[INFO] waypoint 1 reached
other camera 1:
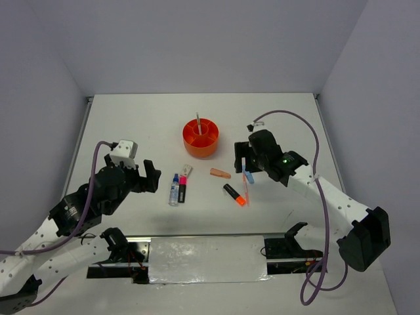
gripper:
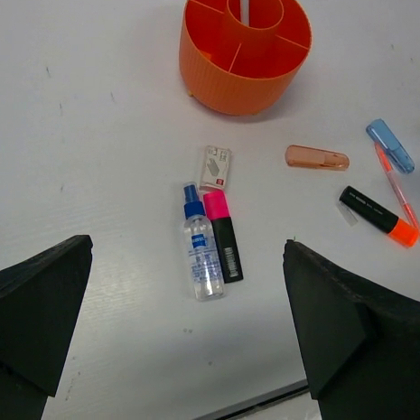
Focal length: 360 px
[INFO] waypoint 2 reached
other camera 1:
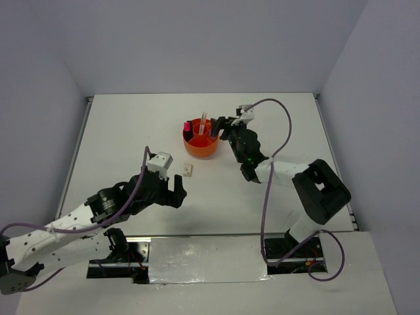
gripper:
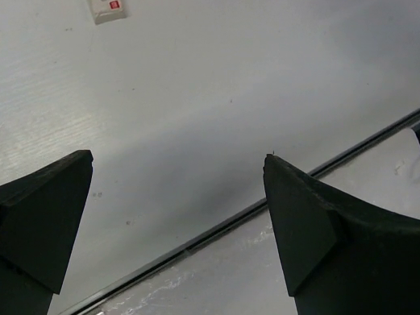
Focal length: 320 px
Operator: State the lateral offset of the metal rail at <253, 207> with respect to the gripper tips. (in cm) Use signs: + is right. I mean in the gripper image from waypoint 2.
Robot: 7.5
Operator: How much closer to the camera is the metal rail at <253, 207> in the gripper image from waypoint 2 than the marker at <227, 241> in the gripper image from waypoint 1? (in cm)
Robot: 6.2
